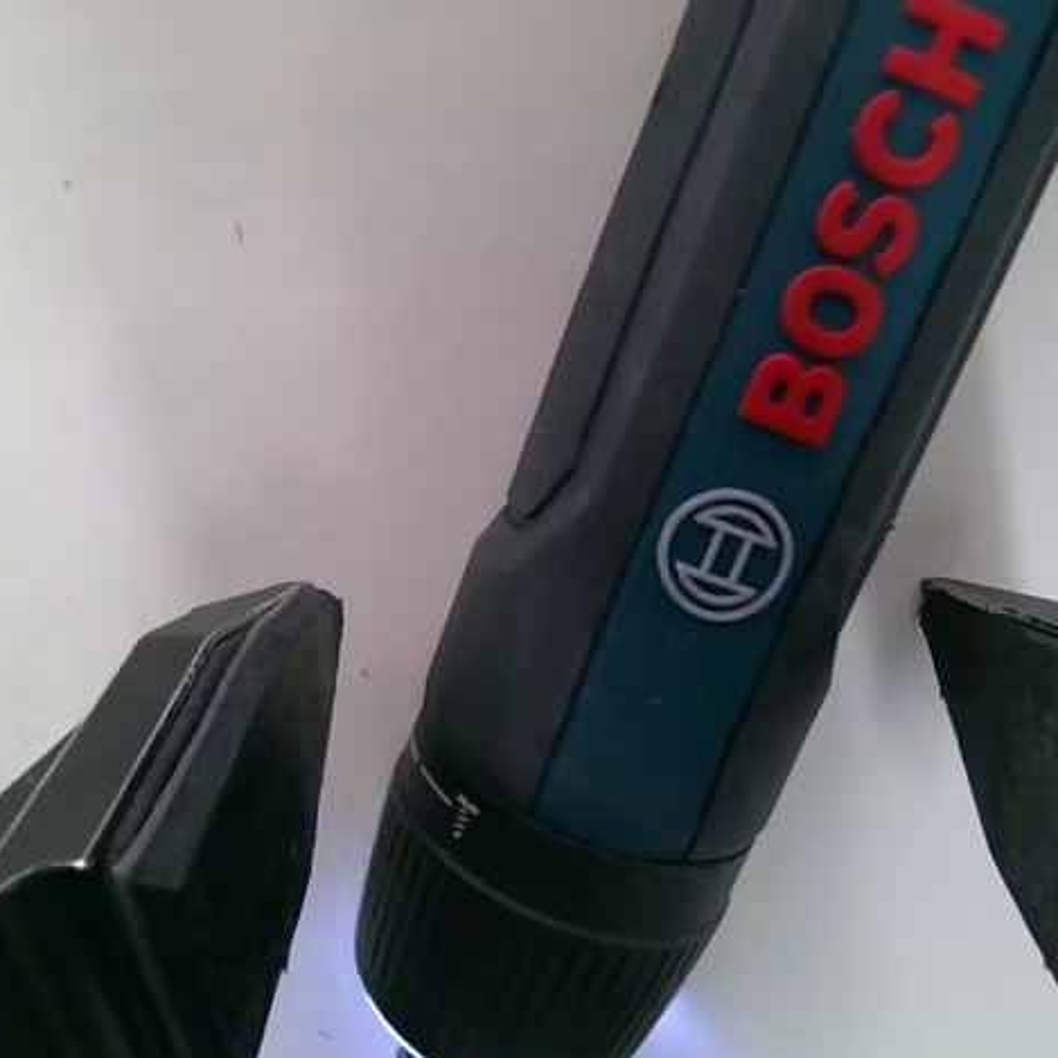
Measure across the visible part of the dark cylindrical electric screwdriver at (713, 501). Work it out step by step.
True span: about 3.3 cm
Edges: (535, 420), (866, 571)
Span in the image = sqrt((866 - 535)^2 + (571 - 420)^2) = 364 px
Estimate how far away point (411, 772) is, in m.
0.091
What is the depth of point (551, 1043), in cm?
8.9
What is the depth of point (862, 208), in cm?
7.1
